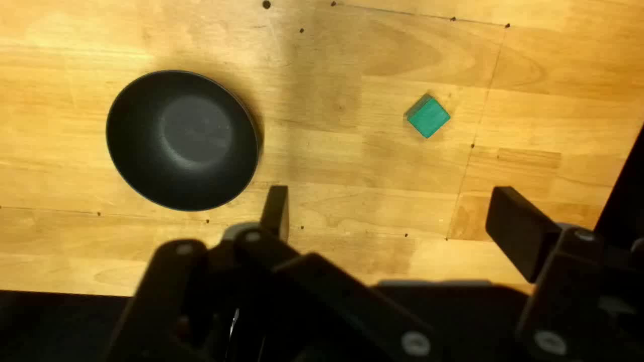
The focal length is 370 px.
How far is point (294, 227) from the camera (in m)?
0.532
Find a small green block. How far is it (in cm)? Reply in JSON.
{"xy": [425, 114], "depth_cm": 44.5}
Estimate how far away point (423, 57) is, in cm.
44.9
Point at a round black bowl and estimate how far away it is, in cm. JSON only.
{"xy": [182, 131], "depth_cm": 47.6}
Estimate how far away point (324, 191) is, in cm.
51.1
